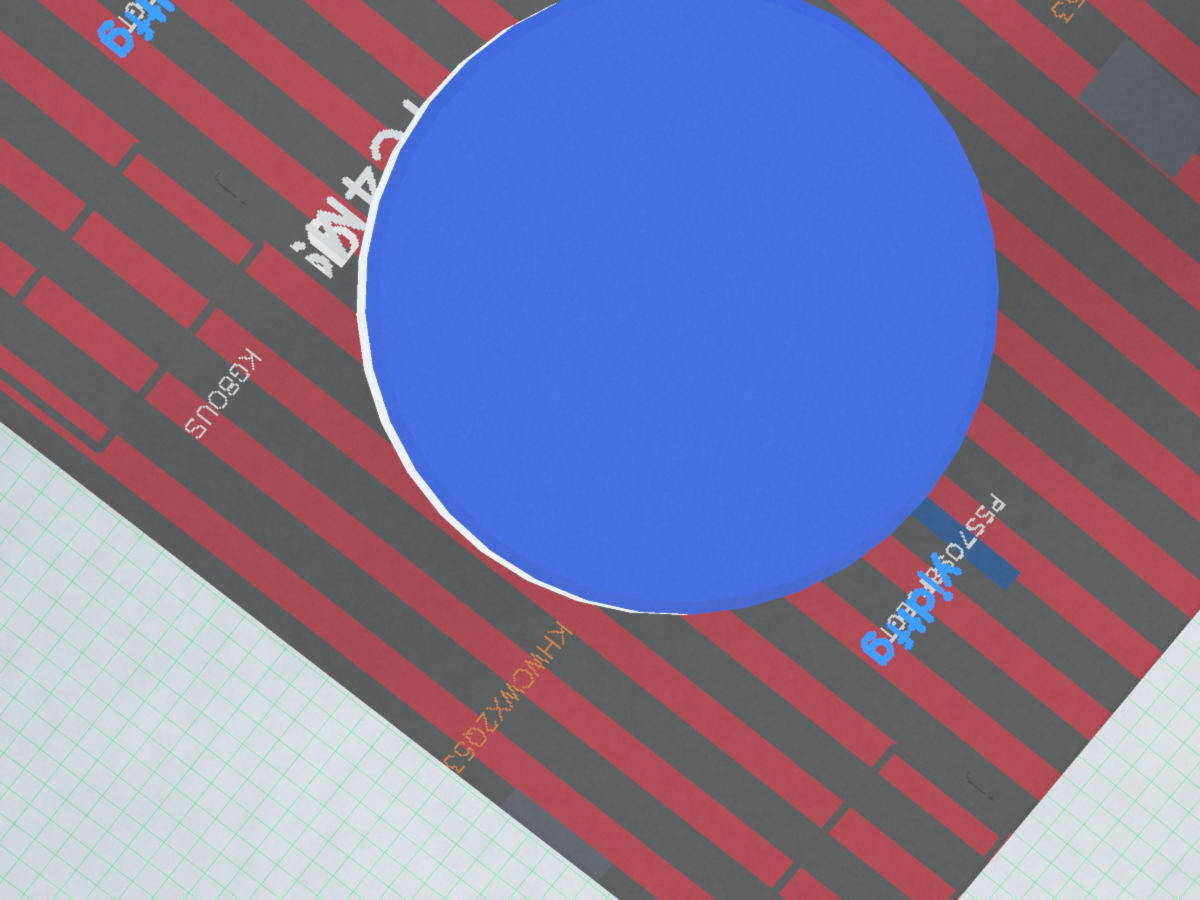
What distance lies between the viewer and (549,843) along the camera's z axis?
1.103ft

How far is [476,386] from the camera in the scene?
0.618 feet

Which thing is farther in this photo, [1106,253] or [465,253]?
[1106,253]

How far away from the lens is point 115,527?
979mm

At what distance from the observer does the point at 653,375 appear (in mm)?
189

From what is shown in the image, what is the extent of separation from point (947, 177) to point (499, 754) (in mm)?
189

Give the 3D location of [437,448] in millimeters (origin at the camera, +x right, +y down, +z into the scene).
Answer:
(-21, 0, 189)

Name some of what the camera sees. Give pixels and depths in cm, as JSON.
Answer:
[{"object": "jar", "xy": [677, 299], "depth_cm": 18.8}]

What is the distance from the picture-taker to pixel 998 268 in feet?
1.072

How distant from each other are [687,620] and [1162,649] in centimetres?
10.8

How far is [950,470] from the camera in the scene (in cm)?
33.0

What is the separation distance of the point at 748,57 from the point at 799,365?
3.9 cm

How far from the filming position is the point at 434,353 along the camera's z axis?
18.8cm

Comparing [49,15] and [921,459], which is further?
[49,15]

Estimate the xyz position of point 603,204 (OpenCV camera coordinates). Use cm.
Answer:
(0.0, -3.1, 18.7)

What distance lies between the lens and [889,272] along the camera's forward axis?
18.9 cm

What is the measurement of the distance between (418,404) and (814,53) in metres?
0.066
